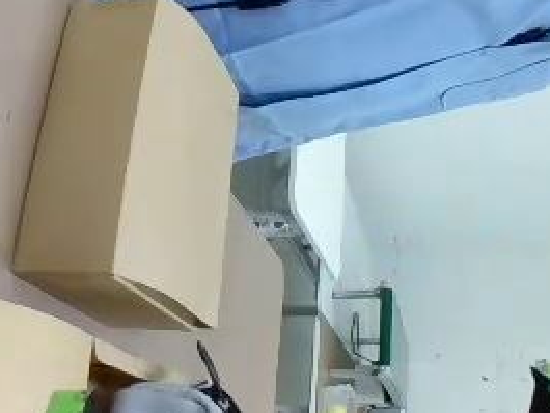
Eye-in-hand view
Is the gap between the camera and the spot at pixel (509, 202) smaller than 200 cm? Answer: no
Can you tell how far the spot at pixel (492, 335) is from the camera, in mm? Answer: approximately 3544 mm
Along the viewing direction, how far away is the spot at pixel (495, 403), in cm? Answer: approximately 337.9 cm
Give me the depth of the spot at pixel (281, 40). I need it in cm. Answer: approximately 83.5 cm
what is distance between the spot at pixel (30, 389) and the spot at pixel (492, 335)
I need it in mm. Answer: approximately 3393 mm
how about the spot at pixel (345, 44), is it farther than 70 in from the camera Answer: no
